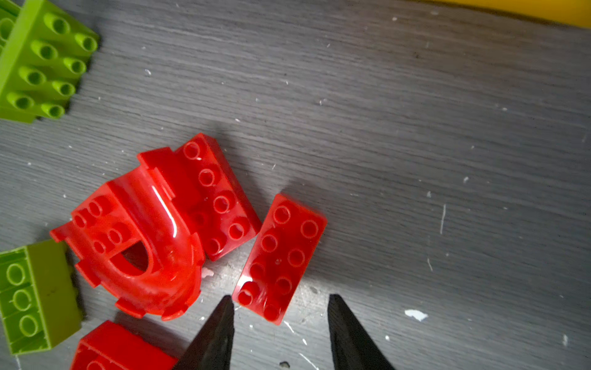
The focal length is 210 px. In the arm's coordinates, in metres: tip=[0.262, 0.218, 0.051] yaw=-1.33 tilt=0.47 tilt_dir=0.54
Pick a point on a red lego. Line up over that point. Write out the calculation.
Red lego: pixel (292, 230)
Going straight down, the gripper lands at: (292, 285)
Error right in the picture ≈ 0.000 m
Error up in the picture ≈ 0.028 m
Picture right, in the arm's axes = (cos(yaw), sin(yaw)) = (cos(-1.33), sin(-1.33)) = (0.238, -0.971)
Picture up, in the arm's axes = (-sin(yaw), cos(yaw)) = (0.971, 0.238)
Move = error right * picture right + error up * picture up = 0.000 * (0.238, -0.971) + 0.028 * (0.971, 0.238) = (0.027, 0.007) m
Target = tip + move = (0.262, 0.218) + (0.027, 0.007) = (0.289, 0.225) m
Distance to move = sqrt(0.027^2 + 0.007^2) = 0.028 m
Already lined up (within 0.02 m)? 0.028 >= 0.02, so no
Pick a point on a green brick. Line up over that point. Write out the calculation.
Green brick: pixel (48, 45)
Going straight down, the gripper lands at: (292, 285)
Error right in the picture ≈ -0.142 m
Error up in the picture ≈ 0.125 m
Picture right, in the arm's axes = (cos(yaw), sin(yaw)) = (cos(-1.33), sin(-1.33)) = (0.238, -0.971)
Picture up, in the arm's axes = (-sin(yaw), cos(yaw)) = (0.971, 0.238)
Move = error right * picture right + error up * picture up = -0.142 * (0.238, -0.971) + 0.125 * (0.971, 0.238) = (0.088, 0.168) m
Target = tip + move = (0.262, 0.218) + (0.088, 0.168) = (0.350, 0.386) m
Distance to move = sqrt(0.088^2 + 0.168^2) = 0.190 m
Already lined up (within 0.02 m)? 0.190 >= 0.02, so no
